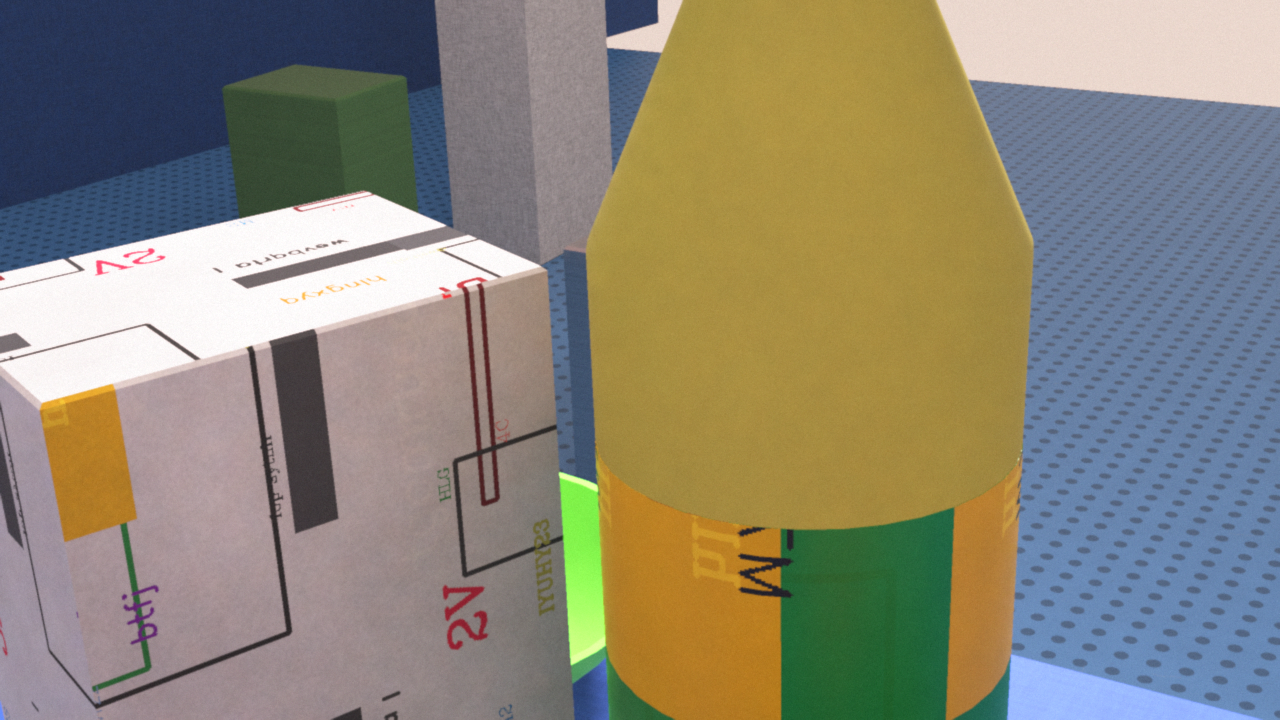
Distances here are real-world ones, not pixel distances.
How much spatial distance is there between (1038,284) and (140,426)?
2.917 metres

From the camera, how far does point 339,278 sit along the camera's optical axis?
291mm

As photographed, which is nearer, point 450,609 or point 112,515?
point 112,515

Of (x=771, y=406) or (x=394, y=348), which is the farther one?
(x=394, y=348)

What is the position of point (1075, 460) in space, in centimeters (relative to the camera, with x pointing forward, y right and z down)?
(237.8, 62.3, 14.4)

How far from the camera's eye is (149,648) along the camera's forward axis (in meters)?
0.266

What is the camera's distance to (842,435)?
25.8 centimetres

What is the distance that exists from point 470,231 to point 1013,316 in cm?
307.2

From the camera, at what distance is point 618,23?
531.3 centimetres

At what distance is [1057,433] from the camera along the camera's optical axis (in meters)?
2.463

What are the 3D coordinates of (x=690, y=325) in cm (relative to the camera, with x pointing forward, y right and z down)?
(25.8, 0.8, -0.5)

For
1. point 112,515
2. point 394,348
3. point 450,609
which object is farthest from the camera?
point 450,609

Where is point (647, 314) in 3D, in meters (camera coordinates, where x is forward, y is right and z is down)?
(0.263, 0.001, -0.007)

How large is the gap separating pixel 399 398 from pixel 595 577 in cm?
24.9

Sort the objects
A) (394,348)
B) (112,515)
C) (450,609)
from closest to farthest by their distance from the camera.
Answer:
(112,515) → (394,348) → (450,609)

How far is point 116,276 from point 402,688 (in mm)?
90

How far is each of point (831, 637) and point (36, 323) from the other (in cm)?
14.1

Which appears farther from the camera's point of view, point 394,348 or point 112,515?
point 394,348

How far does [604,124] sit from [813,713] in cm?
312.9

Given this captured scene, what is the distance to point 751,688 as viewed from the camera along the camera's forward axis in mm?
278

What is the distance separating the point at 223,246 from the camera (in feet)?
1.017

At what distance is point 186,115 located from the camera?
408.6cm

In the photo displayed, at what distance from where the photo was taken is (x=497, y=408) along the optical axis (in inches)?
11.62
